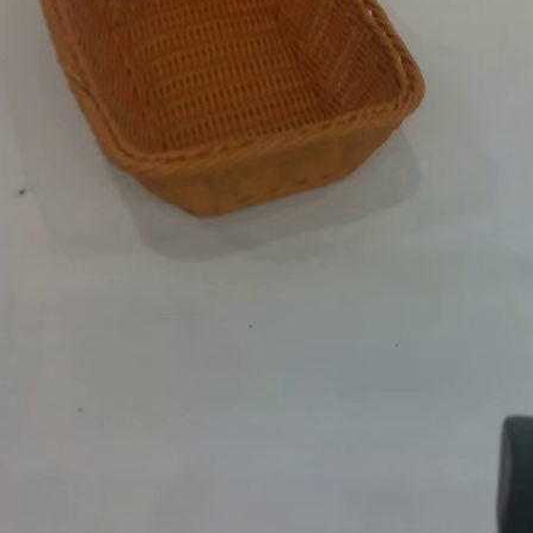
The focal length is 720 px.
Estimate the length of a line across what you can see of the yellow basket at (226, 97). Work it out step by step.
Physical span ≈ 20.0 cm
Opposite edges: (79, 105), (418, 105)
Span in the image = 418 - 79 = 339 px
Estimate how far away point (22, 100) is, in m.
0.539
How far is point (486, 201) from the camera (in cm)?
53.0
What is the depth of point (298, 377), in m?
0.449
